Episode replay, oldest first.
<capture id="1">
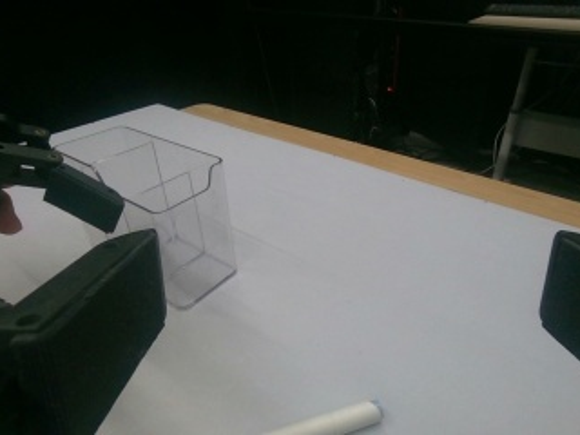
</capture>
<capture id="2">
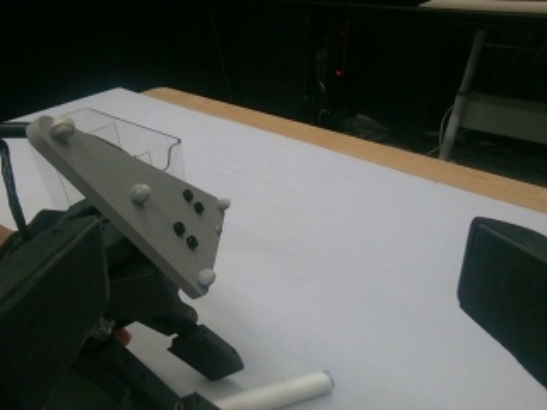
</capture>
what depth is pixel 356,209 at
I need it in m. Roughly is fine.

0.38 meters

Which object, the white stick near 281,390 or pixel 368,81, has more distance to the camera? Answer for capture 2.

pixel 368,81

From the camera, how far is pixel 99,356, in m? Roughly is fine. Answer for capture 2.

0.14 meters

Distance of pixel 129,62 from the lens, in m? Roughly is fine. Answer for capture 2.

1.13 meters

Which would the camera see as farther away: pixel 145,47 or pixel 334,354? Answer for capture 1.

pixel 145,47

